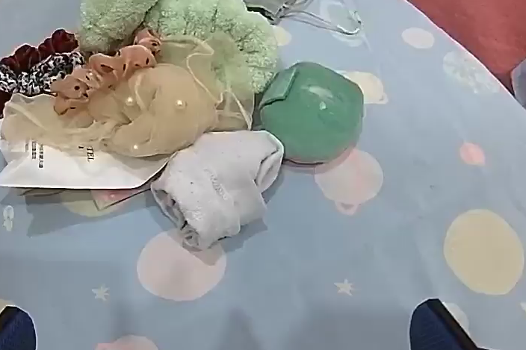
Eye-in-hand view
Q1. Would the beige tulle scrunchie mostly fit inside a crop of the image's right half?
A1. No

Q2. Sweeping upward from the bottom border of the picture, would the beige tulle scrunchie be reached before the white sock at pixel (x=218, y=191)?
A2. No

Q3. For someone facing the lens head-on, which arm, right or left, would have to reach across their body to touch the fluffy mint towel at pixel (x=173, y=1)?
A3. Left

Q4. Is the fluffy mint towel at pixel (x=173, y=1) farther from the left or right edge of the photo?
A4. Right

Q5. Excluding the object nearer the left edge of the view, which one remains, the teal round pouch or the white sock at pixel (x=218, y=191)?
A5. The teal round pouch

